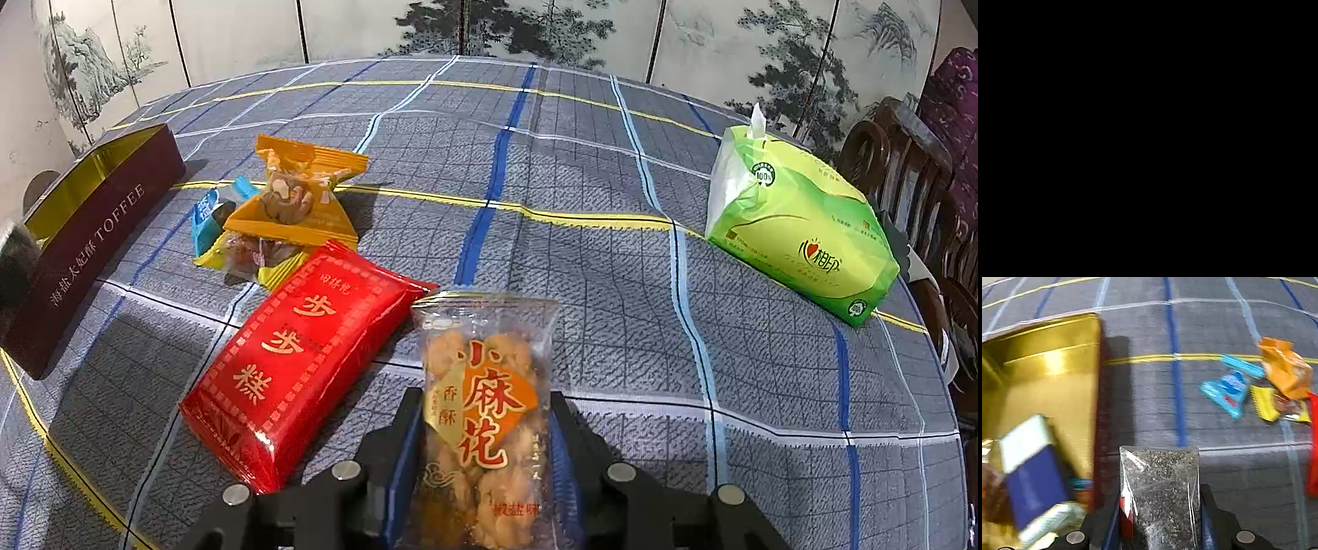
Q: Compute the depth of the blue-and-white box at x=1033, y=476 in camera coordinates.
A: 17.4 cm
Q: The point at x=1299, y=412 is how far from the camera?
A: 20.4 cm
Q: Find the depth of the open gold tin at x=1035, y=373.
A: 27.4 cm
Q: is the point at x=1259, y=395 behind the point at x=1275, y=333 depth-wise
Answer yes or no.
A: no
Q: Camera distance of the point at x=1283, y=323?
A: 28.1 cm
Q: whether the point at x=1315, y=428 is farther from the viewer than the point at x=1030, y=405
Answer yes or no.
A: no
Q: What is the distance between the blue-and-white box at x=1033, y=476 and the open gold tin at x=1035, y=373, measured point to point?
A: 14.8 cm
